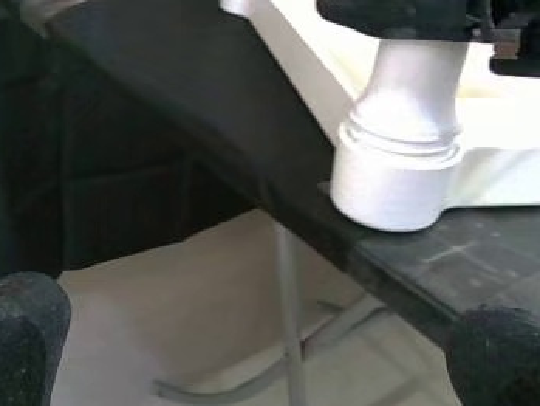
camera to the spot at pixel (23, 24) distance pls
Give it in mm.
529 mm.
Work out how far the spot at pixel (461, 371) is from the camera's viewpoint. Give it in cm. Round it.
10 cm.
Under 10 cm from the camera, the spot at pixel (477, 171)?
No.
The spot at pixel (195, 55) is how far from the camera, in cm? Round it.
46 cm.
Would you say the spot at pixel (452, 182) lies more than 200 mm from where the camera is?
Yes.
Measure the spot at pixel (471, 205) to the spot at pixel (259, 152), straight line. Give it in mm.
112 mm.
